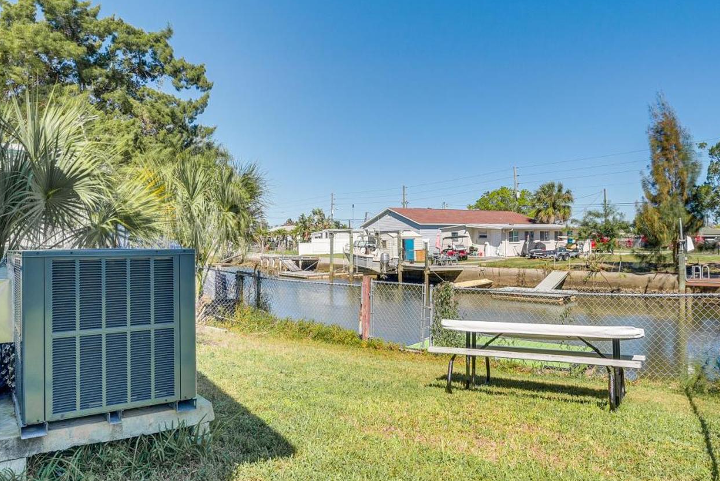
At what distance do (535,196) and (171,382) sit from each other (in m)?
57.6

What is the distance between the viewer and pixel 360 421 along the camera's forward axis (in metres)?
4.09

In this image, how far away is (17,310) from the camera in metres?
3.01

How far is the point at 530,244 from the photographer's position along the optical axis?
41188 millimetres

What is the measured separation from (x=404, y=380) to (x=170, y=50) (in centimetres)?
2077

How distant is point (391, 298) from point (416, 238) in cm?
1476

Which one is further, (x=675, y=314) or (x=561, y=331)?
(x=675, y=314)

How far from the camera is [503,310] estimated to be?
1739cm

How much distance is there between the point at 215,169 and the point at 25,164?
5.22m

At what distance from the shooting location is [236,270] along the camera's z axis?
400 inches

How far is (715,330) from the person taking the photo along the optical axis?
1283 cm

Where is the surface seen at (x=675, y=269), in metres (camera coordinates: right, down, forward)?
(14.86, 1.34, 25.52)

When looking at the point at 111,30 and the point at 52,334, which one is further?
the point at 111,30

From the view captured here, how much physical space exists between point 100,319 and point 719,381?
243 inches

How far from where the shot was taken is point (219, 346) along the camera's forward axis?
280 inches

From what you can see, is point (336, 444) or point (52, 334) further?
point (336, 444)

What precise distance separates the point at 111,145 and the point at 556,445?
6369mm

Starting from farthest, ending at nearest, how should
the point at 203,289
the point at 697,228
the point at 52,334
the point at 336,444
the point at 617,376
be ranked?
the point at 697,228, the point at 203,289, the point at 617,376, the point at 336,444, the point at 52,334

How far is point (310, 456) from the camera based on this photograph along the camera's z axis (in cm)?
333

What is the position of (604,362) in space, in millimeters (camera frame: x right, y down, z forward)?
(2178, 1105, 4789)

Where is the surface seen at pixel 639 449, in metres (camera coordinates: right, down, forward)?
(1.96, 1.49, 3.80)

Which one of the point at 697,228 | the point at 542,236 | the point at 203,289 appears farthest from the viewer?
the point at 542,236

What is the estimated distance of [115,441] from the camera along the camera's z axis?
302 centimetres
